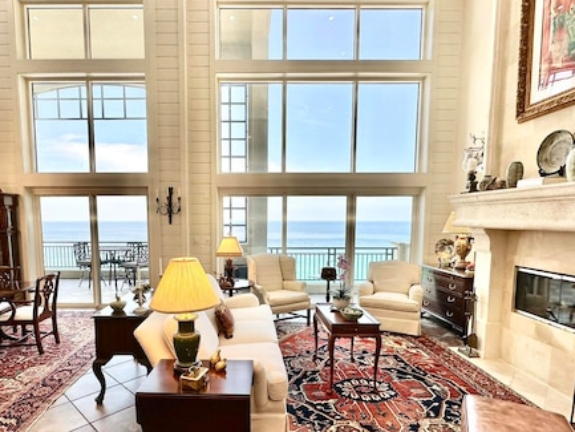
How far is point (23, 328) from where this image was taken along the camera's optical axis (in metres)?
3.87

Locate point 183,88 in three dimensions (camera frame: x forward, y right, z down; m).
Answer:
(5.40, -1.58, -1.88)

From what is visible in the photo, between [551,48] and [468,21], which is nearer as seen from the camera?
[551,48]

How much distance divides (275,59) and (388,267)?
3.58 meters

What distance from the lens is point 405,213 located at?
615 centimetres

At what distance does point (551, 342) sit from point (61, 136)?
687 centimetres

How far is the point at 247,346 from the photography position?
2.71 m

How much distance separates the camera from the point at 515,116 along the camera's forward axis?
397cm

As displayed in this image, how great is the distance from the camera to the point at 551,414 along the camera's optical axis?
205cm

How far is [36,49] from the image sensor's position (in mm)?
5504

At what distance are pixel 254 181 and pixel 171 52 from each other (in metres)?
2.23

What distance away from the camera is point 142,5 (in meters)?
5.60

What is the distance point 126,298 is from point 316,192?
3523 mm

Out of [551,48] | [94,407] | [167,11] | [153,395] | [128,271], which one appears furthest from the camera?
[128,271]

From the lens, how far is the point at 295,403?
2.78 meters

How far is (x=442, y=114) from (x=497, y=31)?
5.96 feet

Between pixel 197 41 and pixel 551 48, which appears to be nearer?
pixel 551 48

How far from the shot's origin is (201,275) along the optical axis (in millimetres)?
1984

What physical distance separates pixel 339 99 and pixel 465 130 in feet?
6.32

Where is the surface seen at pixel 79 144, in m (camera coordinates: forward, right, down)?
(5.57, -3.40, -1.15)

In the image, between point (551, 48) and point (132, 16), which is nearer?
point (551, 48)

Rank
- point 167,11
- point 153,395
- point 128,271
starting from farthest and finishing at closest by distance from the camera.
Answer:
point 128,271 > point 167,11 > point 153,395

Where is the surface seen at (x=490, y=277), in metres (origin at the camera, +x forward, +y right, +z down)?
(4.00, 2.13, 0.68)
